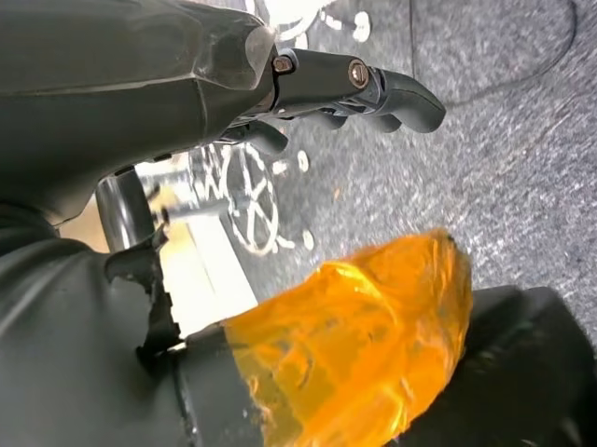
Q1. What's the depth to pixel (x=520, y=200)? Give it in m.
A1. About 0.59 m.

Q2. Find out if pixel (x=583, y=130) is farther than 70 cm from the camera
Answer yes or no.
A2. No.

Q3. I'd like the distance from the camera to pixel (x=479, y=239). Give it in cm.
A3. About 67 cm.

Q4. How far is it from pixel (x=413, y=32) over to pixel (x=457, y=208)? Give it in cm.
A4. About 33 cm.

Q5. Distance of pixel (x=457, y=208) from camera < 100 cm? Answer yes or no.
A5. Yes.

